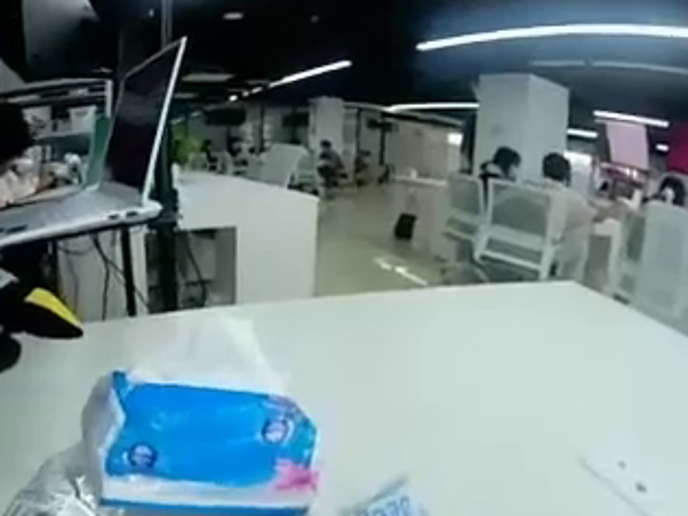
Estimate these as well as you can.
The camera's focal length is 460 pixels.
### What is the distance between the camera and the tissue pack @ [199, 443] in cm?
22.7

### depth check: point [301, 438] vs the white table @ [652, 414], which is farther
white table @ [652, 414]

### Give the 3D distance separating point [495, 353] and the tissue pack @ [199, 443]. Answer in cm.
43.6

### Camera-to-point [438, 253] range in cm?
434.6

### What's the camera depth reading for point [549, 512] in cm?
28.5

